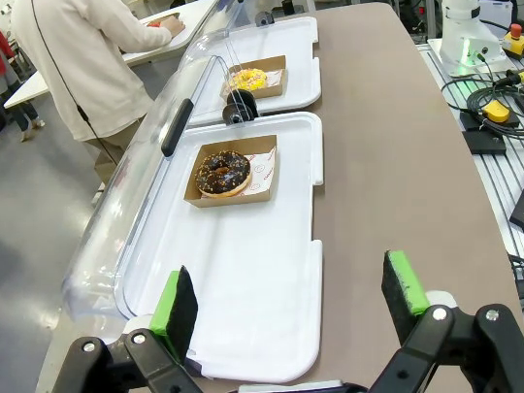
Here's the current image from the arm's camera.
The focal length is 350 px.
the chocolate donut width (real) (inches): 3.6
deeper of the black handle at 181,116 and the white tray at 252,259: white tray
straight-line distance the black handle at 181,116 to the chocolate donut at 224,174 (inches): 7.1
the chocolate donut distance to camera (inches): 22.1
